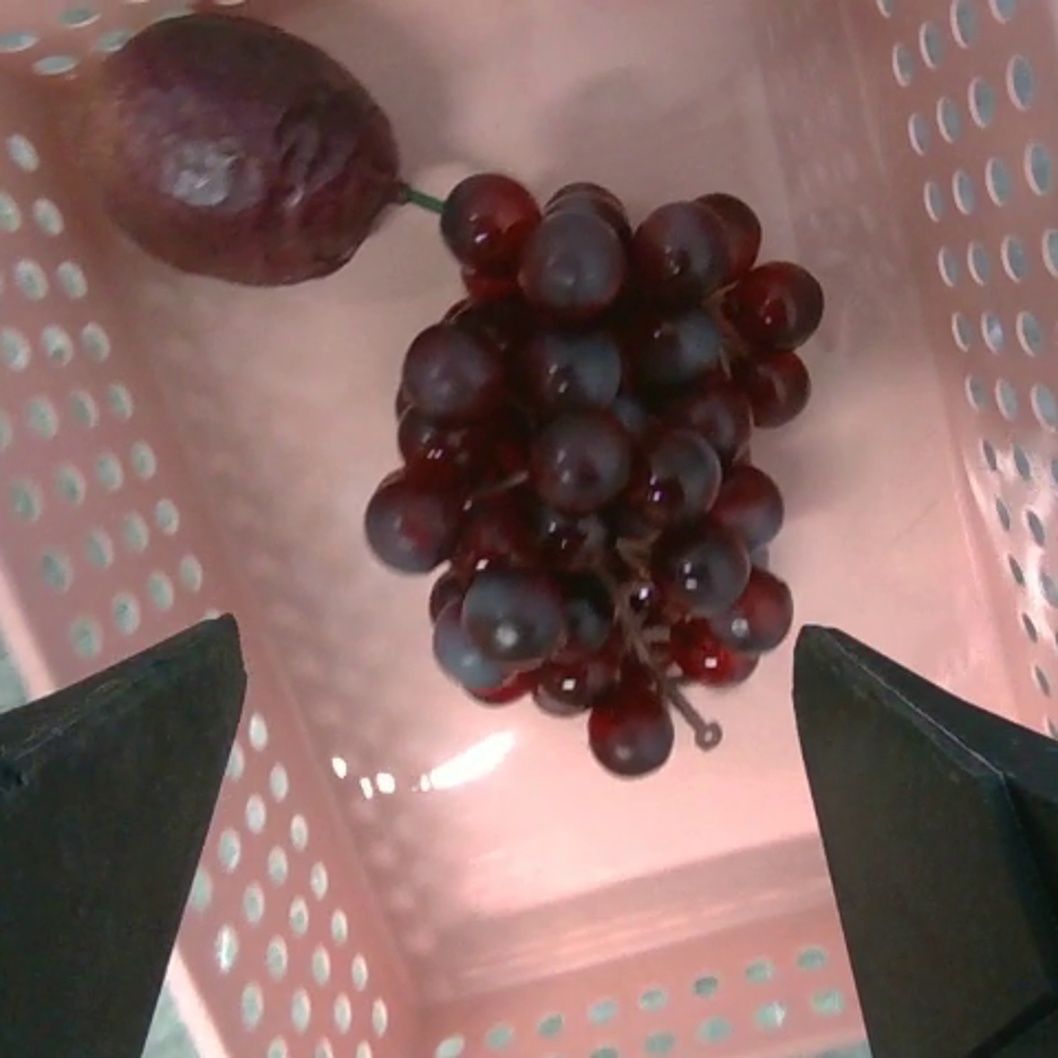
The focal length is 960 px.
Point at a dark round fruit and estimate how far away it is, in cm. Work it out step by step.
Position in the image: (488, 214)
Opposite edges: (467, 267), (506, 176)
Span in the image = √((506 - 467)² + (267 - 176)²) = 99 px
True span ≈ 1.9 cm
Depth = focal length · true span / span in the image = 960 · 1.9 / 99 = 18.4 cm
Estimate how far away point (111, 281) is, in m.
0.24
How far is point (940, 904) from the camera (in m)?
0.09
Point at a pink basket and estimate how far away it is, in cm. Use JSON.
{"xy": [470, 902], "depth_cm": 27.7}
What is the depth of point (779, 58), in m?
0.23
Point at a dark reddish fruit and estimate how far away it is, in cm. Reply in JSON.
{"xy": [236, 153], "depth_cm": 18.7}
